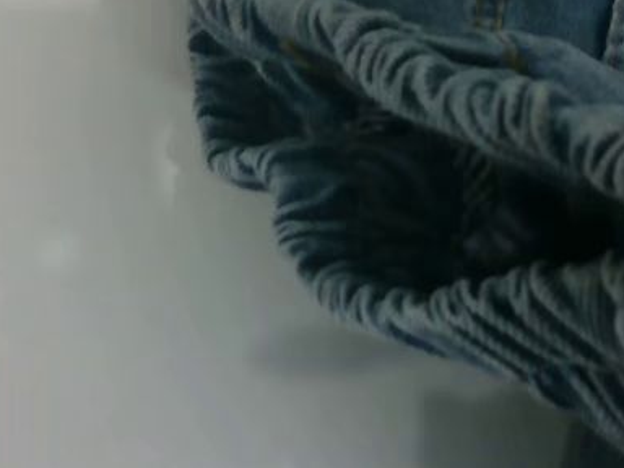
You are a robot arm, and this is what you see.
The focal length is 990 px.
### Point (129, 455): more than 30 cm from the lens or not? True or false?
False.

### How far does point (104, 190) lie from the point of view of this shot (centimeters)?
22.2 cm, roughly.

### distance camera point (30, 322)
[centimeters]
21.8 cm from the camera.

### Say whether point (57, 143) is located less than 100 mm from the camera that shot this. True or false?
False.

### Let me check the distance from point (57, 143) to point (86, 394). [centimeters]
Close to 5.4 cm.

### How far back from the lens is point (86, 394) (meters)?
Looks like 0.218 m.

